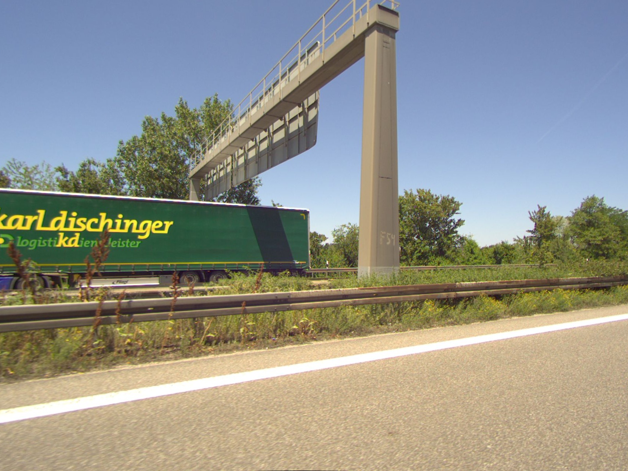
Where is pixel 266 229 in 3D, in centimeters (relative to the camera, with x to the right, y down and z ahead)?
(-250, -33, 2027)

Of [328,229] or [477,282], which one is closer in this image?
[477,282]

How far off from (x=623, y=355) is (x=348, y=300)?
3.98 meters

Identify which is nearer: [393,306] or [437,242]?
[393,306]

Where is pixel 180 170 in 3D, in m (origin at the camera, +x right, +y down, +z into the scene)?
(-9.94, -4.61, 28.45)

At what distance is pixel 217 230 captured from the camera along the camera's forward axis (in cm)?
1887

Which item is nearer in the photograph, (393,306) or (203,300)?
(203,300)

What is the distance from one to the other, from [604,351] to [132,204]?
1688 cm

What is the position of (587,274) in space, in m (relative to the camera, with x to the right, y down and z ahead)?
(7.87, 1.07, 11.34)

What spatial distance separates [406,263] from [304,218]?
44.8ft

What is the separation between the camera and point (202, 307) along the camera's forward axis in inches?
223

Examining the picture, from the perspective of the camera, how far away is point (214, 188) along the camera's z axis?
24447mm

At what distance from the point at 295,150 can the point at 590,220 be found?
193ft

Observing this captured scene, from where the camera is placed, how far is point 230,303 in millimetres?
5838

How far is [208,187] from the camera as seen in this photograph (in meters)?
25.6

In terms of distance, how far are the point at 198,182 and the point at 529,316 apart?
24.9m

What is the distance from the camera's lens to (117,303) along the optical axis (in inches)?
199

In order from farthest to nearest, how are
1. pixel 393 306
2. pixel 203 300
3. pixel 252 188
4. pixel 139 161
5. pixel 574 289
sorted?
pixel 252 188, pixel 139 161, pixel 574 289, pixel 393 306, pixel 203 300

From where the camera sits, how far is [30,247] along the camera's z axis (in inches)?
587

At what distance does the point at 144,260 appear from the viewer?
17050 mm

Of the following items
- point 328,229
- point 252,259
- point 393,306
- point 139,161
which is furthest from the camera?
point 139,161

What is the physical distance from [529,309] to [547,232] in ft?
203

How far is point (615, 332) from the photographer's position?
6.91m
